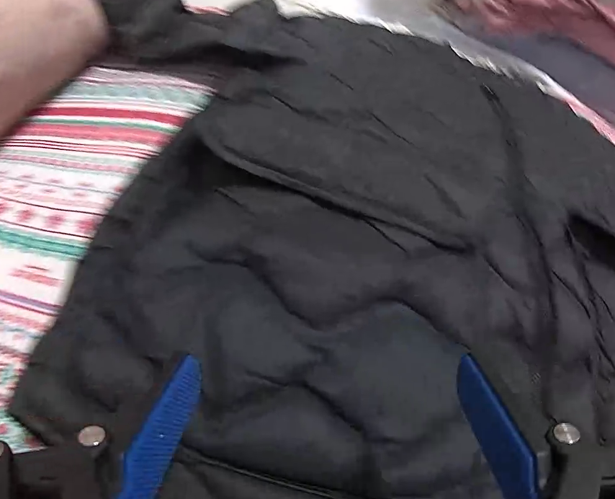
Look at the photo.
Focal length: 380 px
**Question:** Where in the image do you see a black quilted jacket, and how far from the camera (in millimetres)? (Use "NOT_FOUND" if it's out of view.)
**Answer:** (374,251), 196 millimetres

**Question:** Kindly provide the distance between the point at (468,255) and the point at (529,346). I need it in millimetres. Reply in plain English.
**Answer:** Roughly 68 millimetres.

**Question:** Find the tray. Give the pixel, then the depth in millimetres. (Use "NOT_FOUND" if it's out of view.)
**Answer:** NOT_FOUND

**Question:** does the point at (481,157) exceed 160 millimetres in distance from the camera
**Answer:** yes

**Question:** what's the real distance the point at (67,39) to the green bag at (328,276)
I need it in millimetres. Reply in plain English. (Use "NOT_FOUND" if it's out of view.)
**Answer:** NOT_FOUND

